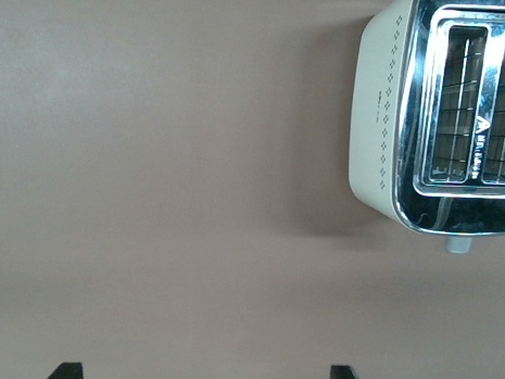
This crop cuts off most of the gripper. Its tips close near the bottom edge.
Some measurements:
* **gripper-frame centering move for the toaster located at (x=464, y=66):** 23 centimetres to the right, 18 centimetres up.
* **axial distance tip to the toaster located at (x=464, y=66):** 25 centimetres.
